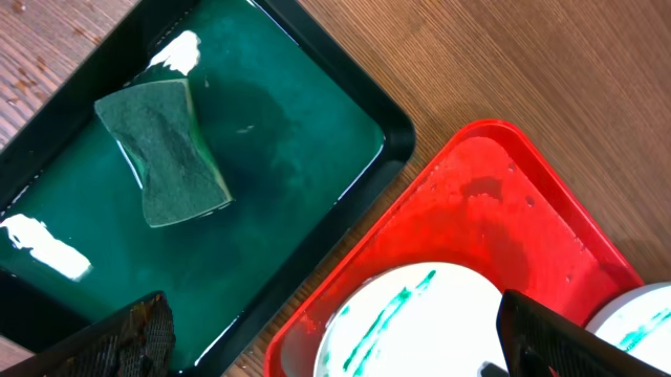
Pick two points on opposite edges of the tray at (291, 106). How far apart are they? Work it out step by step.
True size ≈ 26.8 cm
Opposite edges: (33, 350), (319, 28)
Apparent size = √((319 − 33)² + (350 − 28)²) = 431 px
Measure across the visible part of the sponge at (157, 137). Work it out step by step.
True size ≈ 8.7 cm
Opposite edges: (137, 85), (188, 218)
Apparent size = √((188 − 137)² + (218 − 85)²) = 142 px
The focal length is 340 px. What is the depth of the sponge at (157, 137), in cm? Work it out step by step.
Depth = focal length × true size / apparent size = 340 × 8.7 / 142 = 20.8 cm
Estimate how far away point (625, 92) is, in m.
0.324
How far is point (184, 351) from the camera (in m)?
0.259
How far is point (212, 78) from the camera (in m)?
0.239
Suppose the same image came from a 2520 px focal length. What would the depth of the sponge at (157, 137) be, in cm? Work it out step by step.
Depth = focal length × true size / apparent size = 2520 × 8.7 / 142 = 154.4 cm
